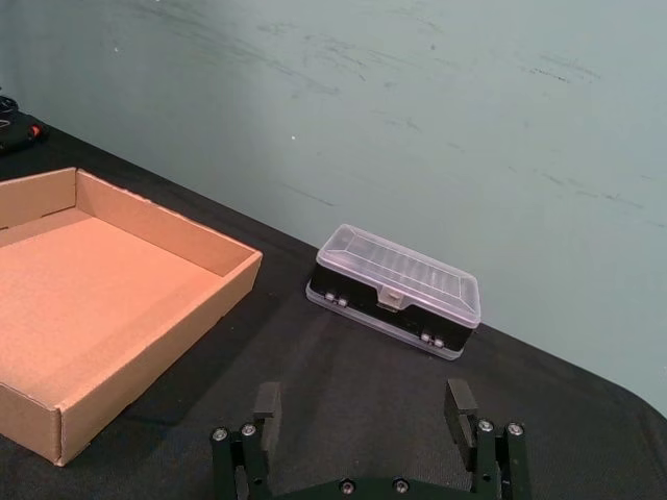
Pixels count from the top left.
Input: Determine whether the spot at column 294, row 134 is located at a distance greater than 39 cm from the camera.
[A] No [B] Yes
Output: B
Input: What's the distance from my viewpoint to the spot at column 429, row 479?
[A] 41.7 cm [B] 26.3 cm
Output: B
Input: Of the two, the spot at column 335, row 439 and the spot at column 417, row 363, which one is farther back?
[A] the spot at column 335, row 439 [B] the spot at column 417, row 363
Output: B
